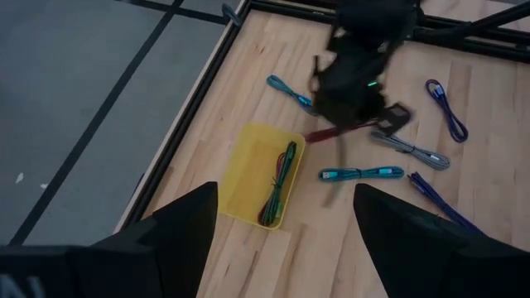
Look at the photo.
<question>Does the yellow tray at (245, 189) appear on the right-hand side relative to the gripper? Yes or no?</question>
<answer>No</answer>
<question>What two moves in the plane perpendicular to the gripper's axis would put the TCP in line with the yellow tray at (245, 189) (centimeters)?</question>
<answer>The gripper should go 5.5 cm to the left and 20.3 cm down.</answer>
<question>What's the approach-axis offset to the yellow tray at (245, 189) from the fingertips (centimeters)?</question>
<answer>Something like 39.1 cm.</answer>
